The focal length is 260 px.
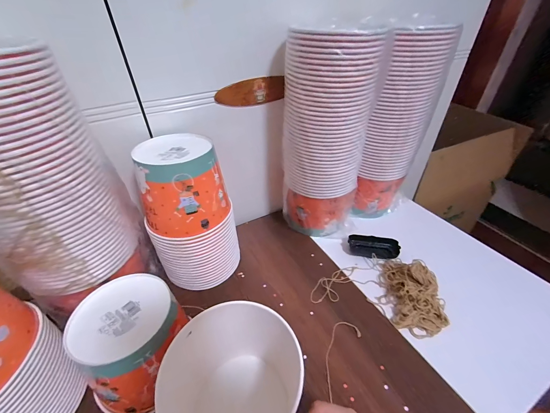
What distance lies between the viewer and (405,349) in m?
0.434

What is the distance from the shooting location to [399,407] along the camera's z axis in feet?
1.224

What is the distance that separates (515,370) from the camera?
2.015 feet

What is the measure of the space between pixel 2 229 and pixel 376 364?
540 mm

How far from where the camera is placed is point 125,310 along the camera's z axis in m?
0.362

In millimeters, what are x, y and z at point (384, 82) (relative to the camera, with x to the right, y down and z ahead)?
(198, -223, 467)

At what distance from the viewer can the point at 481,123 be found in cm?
129.3

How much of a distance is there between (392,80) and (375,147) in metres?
0.129

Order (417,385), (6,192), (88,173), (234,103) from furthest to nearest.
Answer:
(234,103)
(417,385)
(88,173)
(6,192)

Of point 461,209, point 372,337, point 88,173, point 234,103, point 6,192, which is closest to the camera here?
point 6,192

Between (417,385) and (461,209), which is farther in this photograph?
(461,209)

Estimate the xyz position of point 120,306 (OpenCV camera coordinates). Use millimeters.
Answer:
(-219, 141, 367)

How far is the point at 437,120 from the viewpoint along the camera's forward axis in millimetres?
881

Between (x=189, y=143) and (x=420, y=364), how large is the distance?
1.760 ft

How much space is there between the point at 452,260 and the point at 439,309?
319 mm

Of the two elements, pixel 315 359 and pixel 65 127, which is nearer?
pixel 65 127

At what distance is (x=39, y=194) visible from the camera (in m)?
0.296

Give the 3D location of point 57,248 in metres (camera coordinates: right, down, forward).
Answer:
(-0.283, 0.055, 0.337)

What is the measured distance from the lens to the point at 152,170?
0.392 m

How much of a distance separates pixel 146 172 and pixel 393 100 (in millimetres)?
457

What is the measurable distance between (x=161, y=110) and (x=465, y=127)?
141.6 cm

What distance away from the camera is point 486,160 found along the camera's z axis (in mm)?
1306

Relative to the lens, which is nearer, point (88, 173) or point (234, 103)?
point (88, 173)
